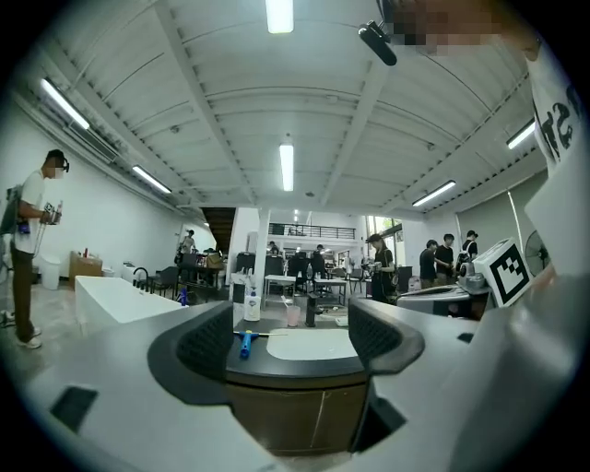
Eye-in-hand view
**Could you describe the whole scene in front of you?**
I'm looking through a wide fisheye view into a large, bright room with a white ceiling and long tube lights. Several people are standing around the room among tables and chairs. Close to me, between dark gripper jaws, are a blue-handled tool, some bottles and a pale flat item.

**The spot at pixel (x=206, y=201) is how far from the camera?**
approx. 407 centimetres

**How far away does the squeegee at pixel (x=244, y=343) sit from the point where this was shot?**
approx. 46 centimetres

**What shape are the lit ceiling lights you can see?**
Long, thin rectangles

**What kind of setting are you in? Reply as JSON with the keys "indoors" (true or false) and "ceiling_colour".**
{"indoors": true, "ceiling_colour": "white"}

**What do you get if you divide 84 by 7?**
Dividing 84 by 7 gives 12.

